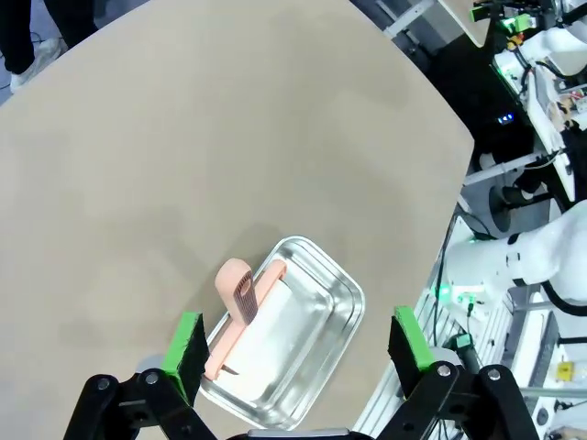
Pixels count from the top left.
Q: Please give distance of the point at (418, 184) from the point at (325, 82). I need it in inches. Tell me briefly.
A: Looks like 8.9 inches.
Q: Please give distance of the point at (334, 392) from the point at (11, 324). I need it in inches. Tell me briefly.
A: Looks like 14.9 inches.
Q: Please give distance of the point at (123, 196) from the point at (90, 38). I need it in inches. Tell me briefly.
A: Looks like 9.2 inches.
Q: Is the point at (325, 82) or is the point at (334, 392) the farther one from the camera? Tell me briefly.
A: The point at (325, 82), I'd say.
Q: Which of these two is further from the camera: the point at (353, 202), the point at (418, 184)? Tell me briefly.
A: That would be the point at (418, 184).
